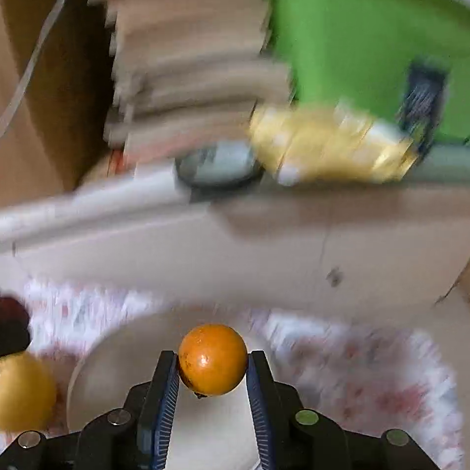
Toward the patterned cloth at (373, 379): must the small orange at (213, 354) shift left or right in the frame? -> Right.
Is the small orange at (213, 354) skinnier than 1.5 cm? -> No.
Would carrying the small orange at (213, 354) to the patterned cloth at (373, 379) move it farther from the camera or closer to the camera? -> Farther.
